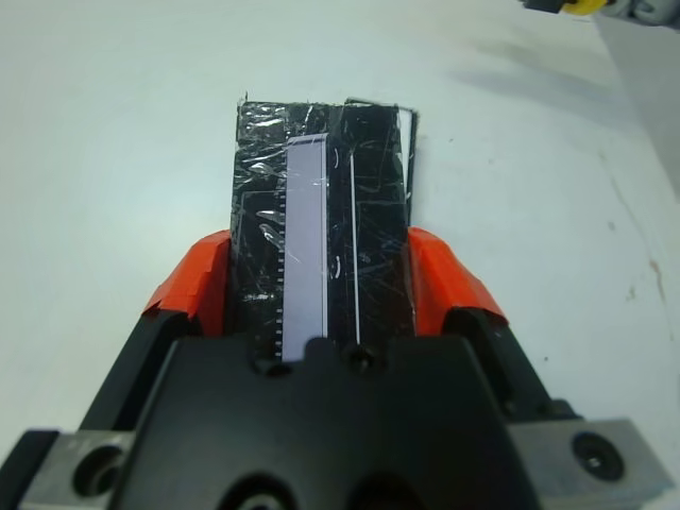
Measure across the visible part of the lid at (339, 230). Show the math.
True span ≈ 6.1 cm
Edge pixels: (232, 230), (406, 231)
Span in pixels = √((406 − 232)² + (231 − 230)²) = 174 px
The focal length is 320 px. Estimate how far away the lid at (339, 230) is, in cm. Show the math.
Distance from the camera = focal length × true span ÷ span in pixels = 320 × 6.1 ÷ 174 = 11.2 cm
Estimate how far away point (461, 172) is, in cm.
22.1
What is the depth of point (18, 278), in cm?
16.6
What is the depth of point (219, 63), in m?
0.273
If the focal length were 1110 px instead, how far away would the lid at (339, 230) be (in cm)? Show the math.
Distance from the camera = focal length × true span ÷ span in pixels = 1110 × 6.1 ÷ 174 = 38.9 cm
